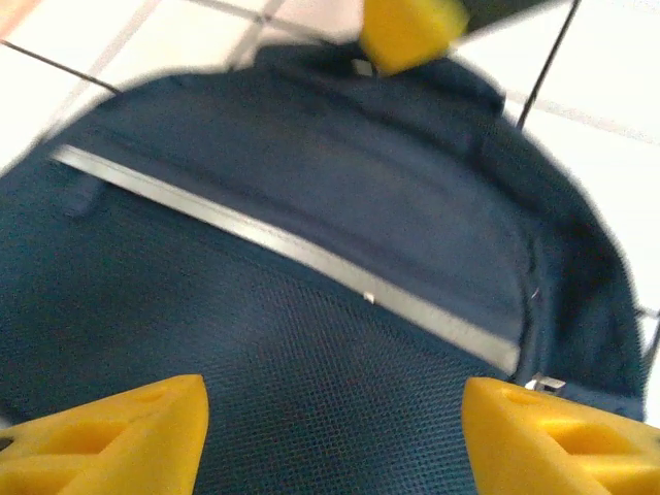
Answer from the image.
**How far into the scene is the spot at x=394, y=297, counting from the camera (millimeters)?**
161 mm

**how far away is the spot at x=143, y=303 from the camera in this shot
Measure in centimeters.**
17.1 cm

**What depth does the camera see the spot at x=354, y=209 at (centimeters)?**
17.5 cm

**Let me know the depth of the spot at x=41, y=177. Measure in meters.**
0.197 m

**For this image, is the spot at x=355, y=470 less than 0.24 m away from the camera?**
yes

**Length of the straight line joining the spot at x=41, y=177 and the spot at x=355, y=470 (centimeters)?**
19.4 cm

